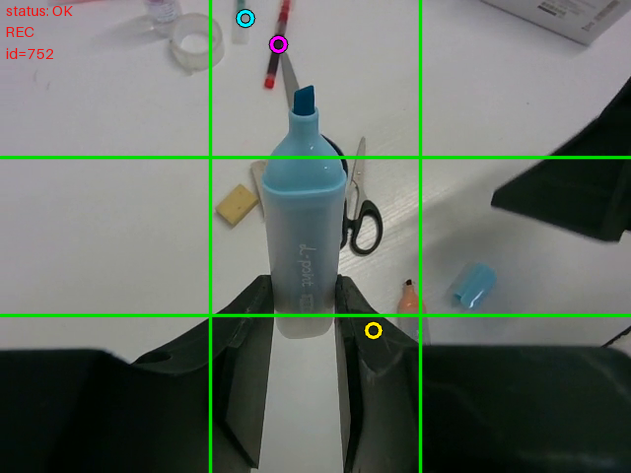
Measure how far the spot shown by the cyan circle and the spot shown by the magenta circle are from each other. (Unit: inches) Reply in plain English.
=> Approximately 1.9 inches.
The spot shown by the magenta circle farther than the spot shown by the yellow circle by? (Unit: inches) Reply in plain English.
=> 11.4 inches, approximately.
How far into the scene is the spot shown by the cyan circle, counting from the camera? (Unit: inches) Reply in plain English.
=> It's about 15.3 inches away.
